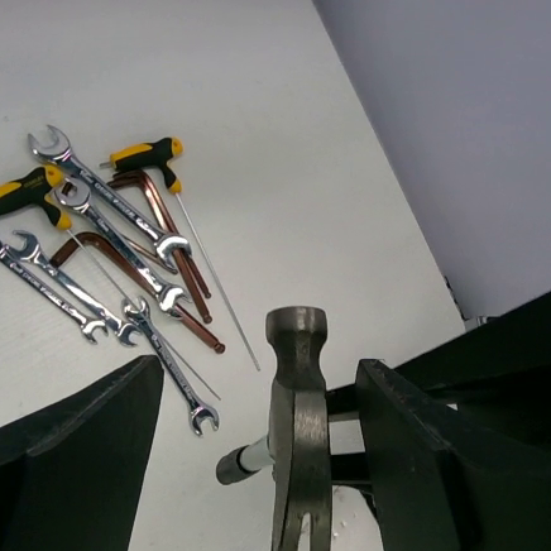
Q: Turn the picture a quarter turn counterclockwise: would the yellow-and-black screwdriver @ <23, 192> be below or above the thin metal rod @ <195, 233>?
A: below
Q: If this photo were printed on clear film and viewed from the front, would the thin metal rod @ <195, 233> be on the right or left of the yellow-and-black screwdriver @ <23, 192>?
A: right
